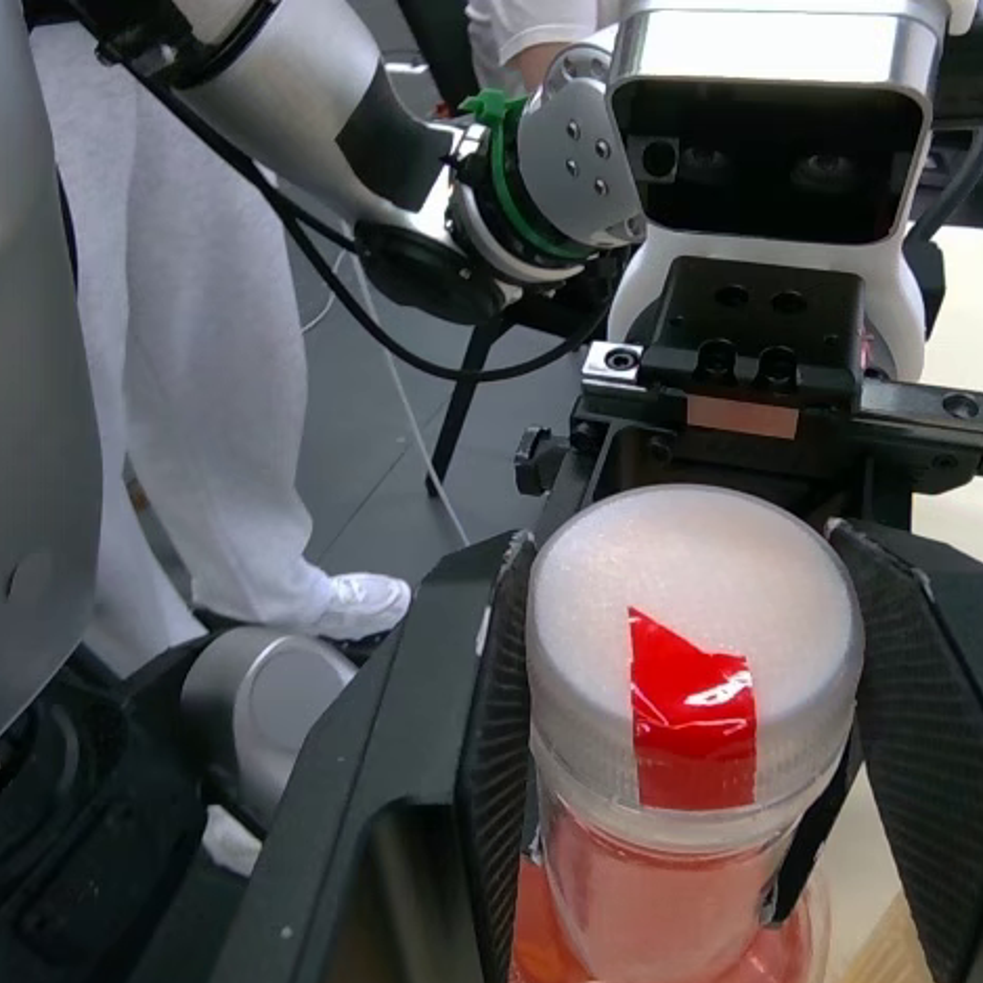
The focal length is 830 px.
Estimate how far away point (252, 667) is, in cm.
40.4
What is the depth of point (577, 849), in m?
0.094
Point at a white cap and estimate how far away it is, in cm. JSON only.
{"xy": [696, 623], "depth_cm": 8.3}
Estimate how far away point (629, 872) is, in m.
0.092
